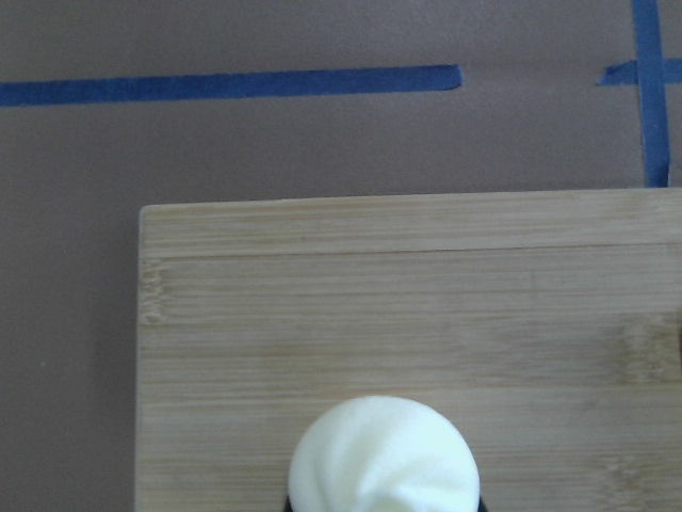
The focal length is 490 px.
the surface at 518,377 depth from viewpoint: 16.2 centimetres.
the surface at 116,69 depth: 19.4 centimetres.
farther from viewpoint the surface at 368,275 vs the surface at 305,45: The surface at 305,45.
estimated depth of the surface at 612,53: 18.9 centimetres.
depth to the surface at 255,206: 17.2 centimetres.
the surface at 259,420 camera depth: 16.4 centimetres.
